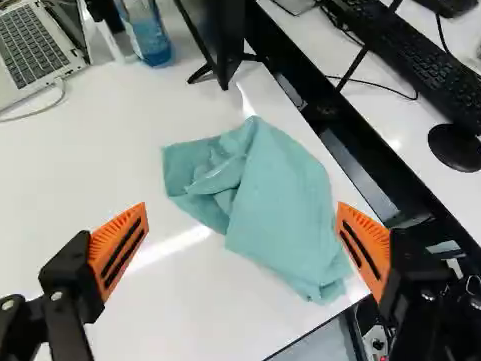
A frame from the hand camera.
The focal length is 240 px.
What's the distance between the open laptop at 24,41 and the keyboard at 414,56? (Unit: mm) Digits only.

793

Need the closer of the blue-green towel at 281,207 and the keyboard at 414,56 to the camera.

blue-green towel

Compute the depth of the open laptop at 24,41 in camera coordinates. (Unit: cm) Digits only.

50.1

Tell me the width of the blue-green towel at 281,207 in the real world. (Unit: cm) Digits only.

18.1

